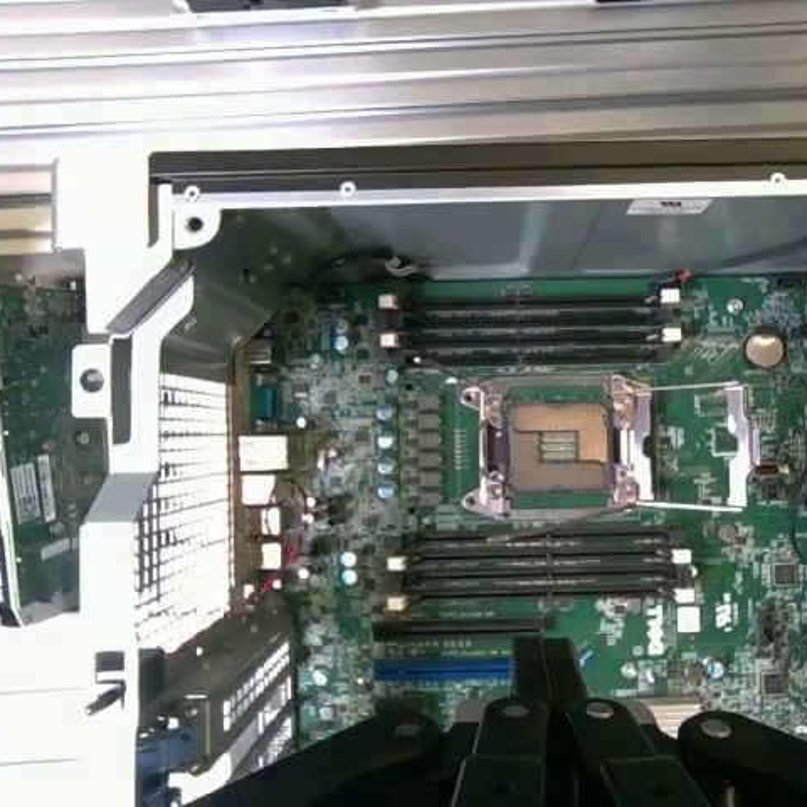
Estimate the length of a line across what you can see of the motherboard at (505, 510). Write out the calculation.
True span ≈ 27.1 cm
Edge pixels: (282, 512), (785, 508)
Apparent span = √((785 - 282)² + (512 - 508)²) = 503 px
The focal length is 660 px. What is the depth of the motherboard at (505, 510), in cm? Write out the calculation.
Distance from the camera = focal length × true span / apparent span = 660 × 27.1 / 503 = 35.6 cm
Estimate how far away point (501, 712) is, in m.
0.106
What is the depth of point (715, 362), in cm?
35.9
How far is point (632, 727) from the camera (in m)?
0.101
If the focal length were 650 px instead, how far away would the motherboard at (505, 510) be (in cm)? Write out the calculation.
Distance from the camera = focal length × true span / apparent span = 650 × 27.1 / 503 = 35.0 cm
